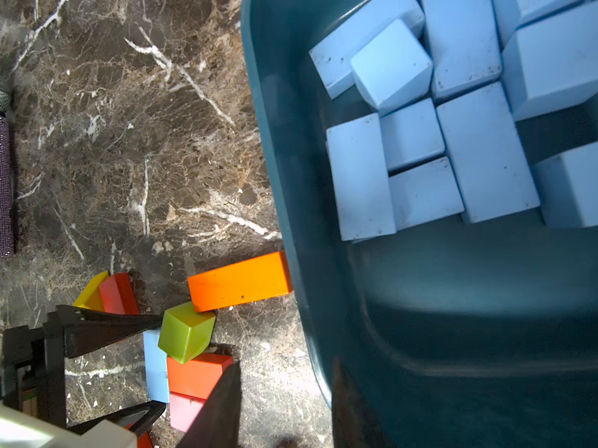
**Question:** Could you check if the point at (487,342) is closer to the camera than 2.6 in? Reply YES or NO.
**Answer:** NO

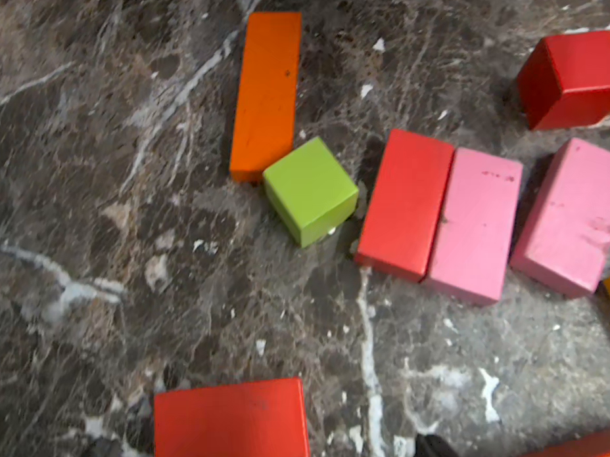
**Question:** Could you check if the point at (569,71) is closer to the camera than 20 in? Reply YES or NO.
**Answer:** YES

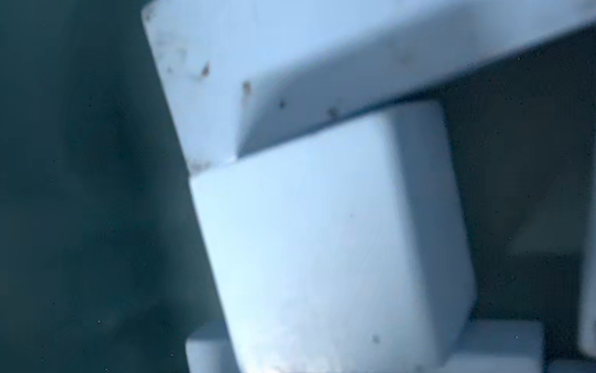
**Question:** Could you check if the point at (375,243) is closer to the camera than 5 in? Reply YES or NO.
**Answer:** YES

